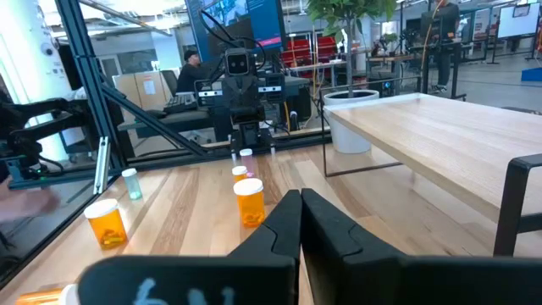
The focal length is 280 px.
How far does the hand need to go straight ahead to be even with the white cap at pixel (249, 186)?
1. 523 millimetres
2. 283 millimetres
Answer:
2.
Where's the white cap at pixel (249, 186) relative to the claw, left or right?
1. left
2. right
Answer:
1.
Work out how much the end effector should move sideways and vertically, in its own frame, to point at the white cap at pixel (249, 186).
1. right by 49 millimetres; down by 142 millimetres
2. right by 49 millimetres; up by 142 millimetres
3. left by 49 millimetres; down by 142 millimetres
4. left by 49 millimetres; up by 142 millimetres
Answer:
3.
